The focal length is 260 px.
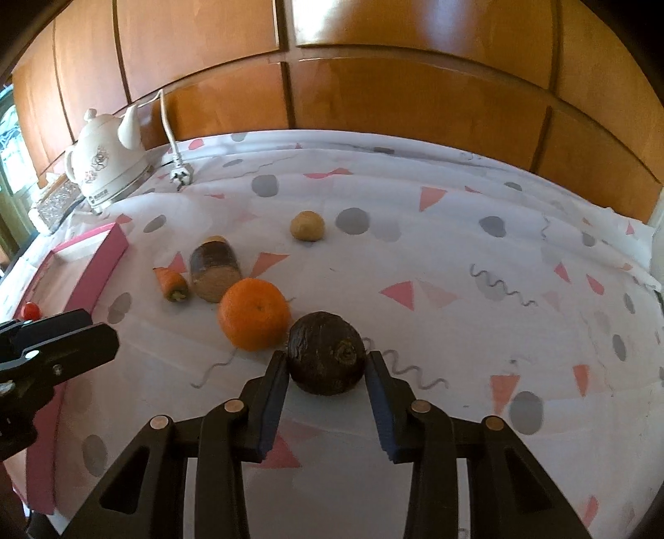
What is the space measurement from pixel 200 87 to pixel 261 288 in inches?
16.15

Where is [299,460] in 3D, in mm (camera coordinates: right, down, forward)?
(-13, 84, 104)

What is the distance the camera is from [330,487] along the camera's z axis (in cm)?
9.4

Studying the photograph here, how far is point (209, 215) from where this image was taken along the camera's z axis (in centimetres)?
22.4

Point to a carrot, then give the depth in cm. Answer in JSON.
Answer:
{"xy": [172, 284], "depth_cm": 15.5}

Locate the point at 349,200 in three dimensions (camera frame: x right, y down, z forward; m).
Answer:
(0.022, -0.081, 0.225)

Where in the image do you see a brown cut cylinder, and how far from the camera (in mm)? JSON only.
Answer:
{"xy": [215, 270], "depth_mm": 149}

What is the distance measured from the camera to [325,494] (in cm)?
9.2

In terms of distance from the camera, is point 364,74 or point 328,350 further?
point 364,74

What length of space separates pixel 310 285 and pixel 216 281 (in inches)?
2.51

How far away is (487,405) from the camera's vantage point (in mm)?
114

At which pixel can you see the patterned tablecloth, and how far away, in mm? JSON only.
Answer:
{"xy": [457, 257], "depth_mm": 187}

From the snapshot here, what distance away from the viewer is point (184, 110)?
1.068 ft

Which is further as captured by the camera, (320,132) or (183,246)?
(320,132)

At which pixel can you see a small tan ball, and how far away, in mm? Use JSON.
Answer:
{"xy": [307, 225], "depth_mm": 193}

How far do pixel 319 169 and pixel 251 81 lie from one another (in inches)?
8.01

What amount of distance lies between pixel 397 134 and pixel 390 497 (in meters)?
0.39

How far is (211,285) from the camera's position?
0.15 metres

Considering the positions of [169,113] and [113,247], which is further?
[169,113]

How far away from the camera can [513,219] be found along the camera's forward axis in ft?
0.64

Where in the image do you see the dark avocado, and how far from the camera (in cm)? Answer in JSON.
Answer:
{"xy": [327, 353], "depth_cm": 11.1}

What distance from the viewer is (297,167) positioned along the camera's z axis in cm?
28.4
